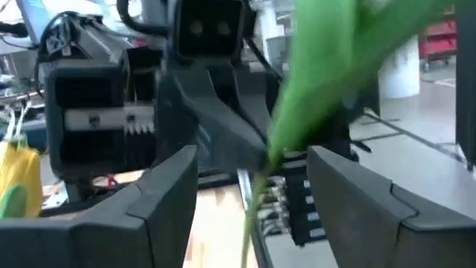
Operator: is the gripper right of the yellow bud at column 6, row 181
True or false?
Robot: True.
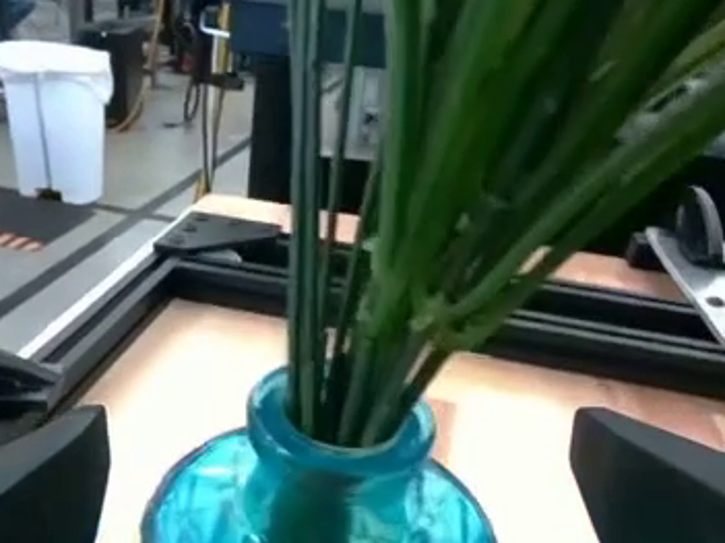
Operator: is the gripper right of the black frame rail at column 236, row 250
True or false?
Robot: True.
